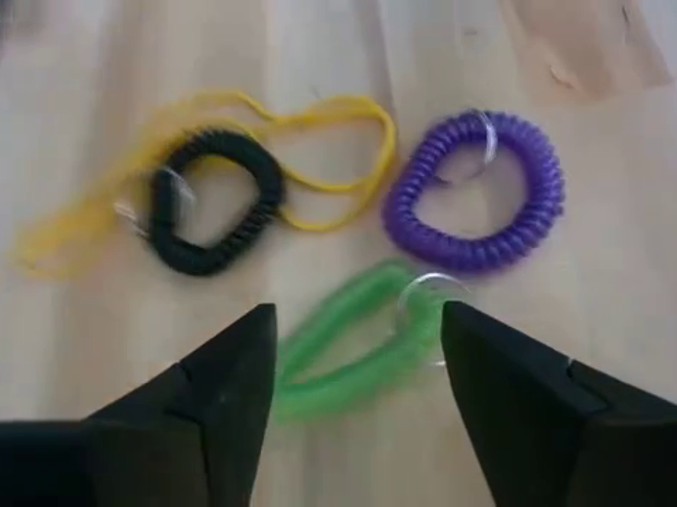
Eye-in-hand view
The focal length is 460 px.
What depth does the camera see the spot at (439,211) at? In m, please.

about 0.14 m

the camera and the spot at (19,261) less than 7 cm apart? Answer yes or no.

no

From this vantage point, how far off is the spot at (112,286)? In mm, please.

about 151 mm

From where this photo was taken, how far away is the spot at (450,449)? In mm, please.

about 115 mm

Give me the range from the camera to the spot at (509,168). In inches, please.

about 6 in

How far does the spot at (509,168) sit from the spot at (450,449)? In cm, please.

about 8 cm

